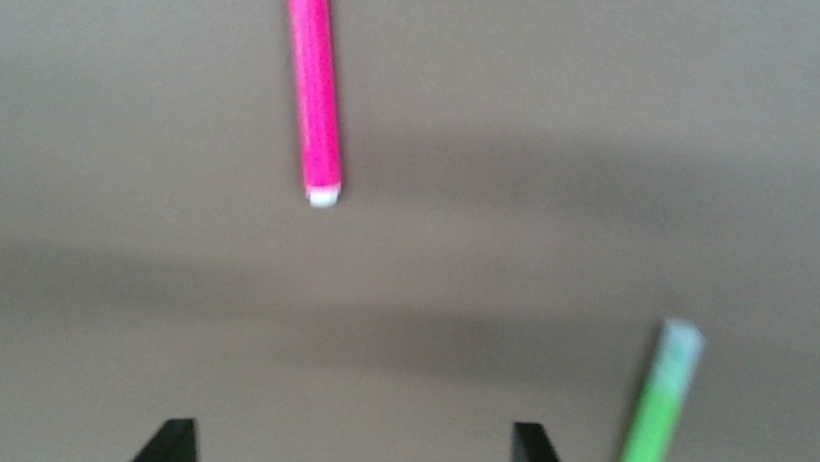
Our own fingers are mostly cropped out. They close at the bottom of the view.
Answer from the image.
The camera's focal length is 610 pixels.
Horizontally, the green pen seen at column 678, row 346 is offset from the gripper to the right.
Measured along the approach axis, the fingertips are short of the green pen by 133 mm.
